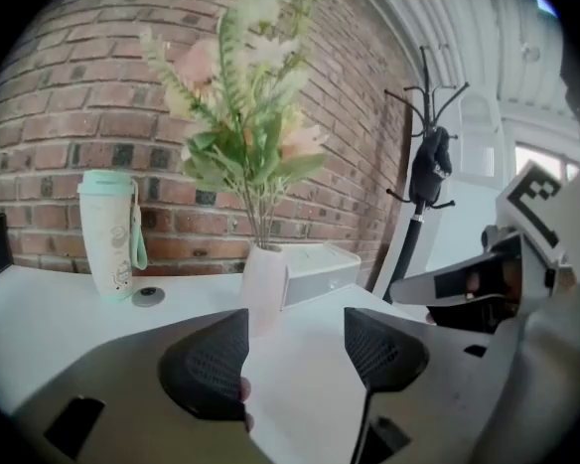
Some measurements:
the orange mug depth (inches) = Not in frame
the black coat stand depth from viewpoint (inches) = 19.3
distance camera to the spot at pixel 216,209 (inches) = 12.0
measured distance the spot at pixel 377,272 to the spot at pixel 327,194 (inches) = 34.1
